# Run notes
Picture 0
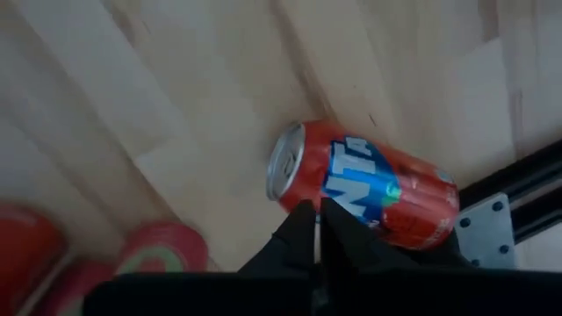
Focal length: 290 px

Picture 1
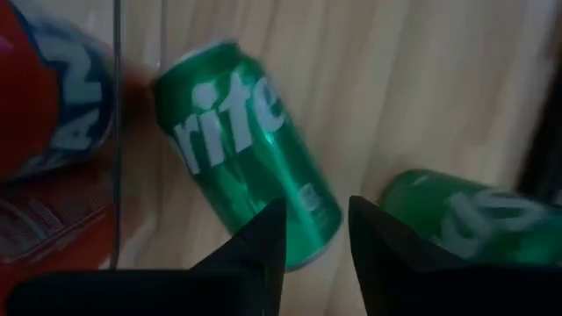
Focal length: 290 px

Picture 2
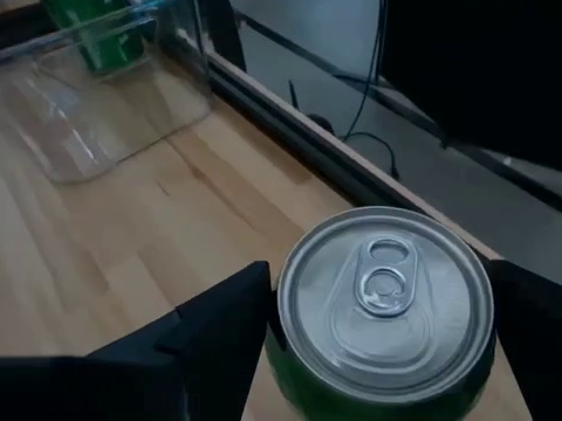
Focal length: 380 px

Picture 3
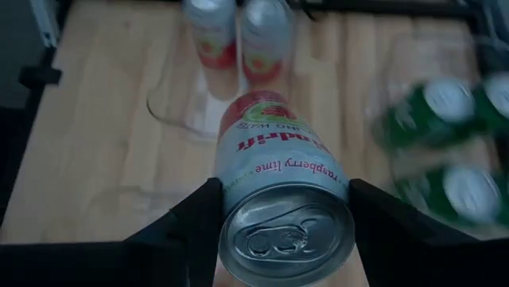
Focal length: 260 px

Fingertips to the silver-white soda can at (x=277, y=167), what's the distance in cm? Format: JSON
{"answer_cm": 1.9}
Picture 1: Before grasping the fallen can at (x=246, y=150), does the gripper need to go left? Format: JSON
{"answer": true}
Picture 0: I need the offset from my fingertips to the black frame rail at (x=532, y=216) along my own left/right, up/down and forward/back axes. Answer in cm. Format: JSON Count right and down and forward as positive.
{"right_cm": 21.4, "down_cm": 8.3, "forward_cm": 12.5}
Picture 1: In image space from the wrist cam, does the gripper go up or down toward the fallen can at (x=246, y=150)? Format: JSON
{"answer": "up"}
